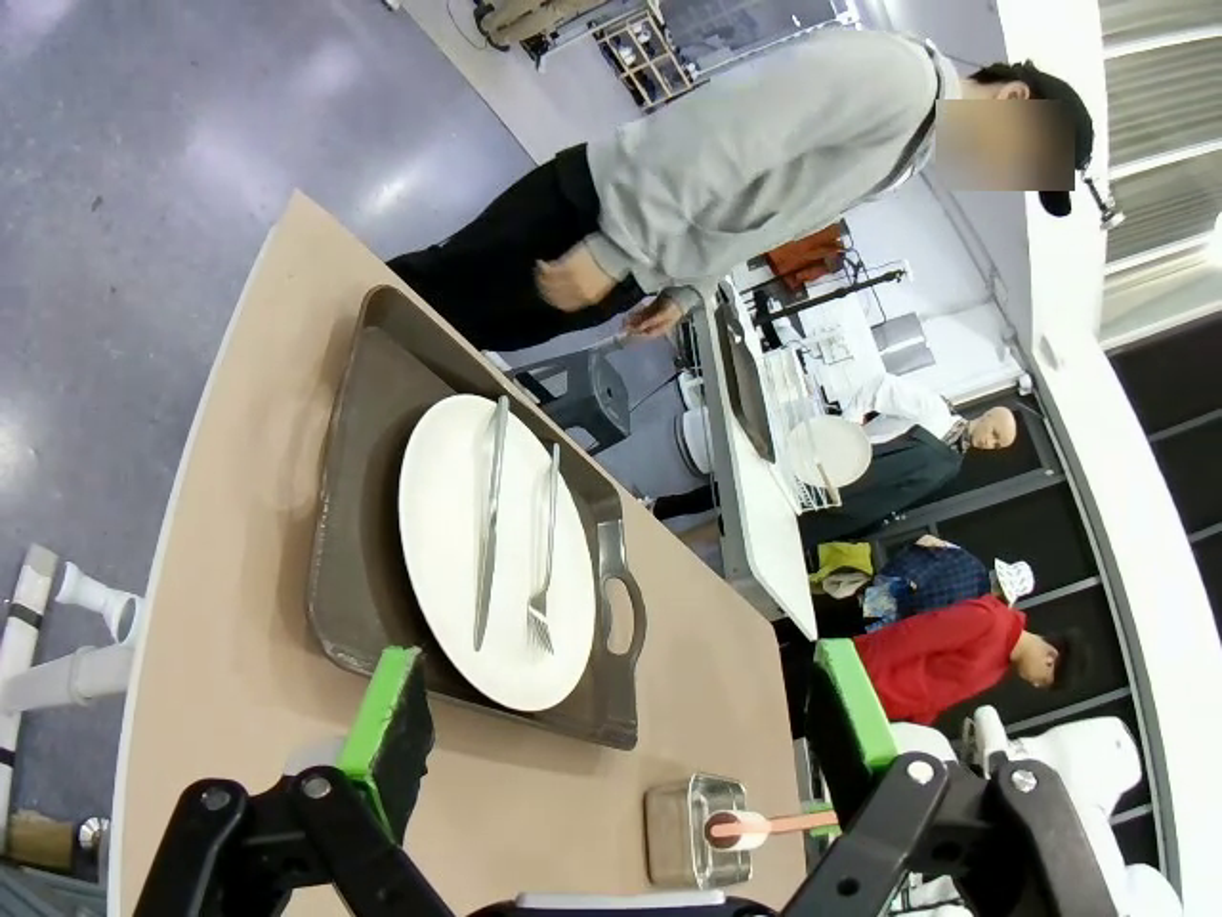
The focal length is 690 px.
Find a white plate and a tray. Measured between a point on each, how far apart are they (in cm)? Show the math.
White plate: at (447, 459), depth ~ 51.2 cm
Tray: at (405, 362), depth ~ 52.3 cm
Offset in the image plane ~ 8.5 cm
Depth offset = 52.3 - 51.2 = 1.1 cm
Total distance = sqrt(offset in the image plane**2 + depth offset**2) = sqrt(8.5**2 + 1.1**2) = 8.6 cm
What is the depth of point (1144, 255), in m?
3.306
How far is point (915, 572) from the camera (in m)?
3.073
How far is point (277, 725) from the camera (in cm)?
32.4
